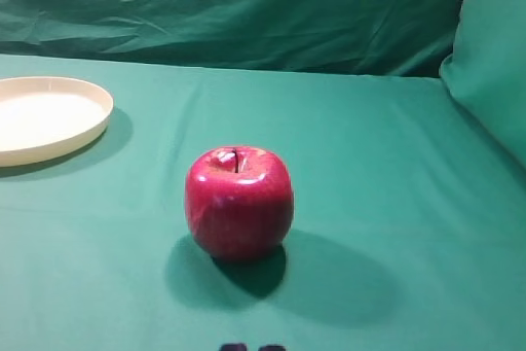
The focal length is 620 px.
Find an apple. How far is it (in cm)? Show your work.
Location: (238, 201)
Opposite edges: (239, 146), (239, 259)
Apparent size = 259 − 146 = 113 px
True size ≈ 6.6 cm
Distance = focal length × true size / apparent size = 620 × 6.6 / 113 = 36.2 cm
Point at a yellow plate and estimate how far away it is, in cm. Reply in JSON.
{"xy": [24, 158], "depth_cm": 46.4}
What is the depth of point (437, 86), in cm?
64.1
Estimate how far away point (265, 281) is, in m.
0.356
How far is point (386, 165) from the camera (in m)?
0.485
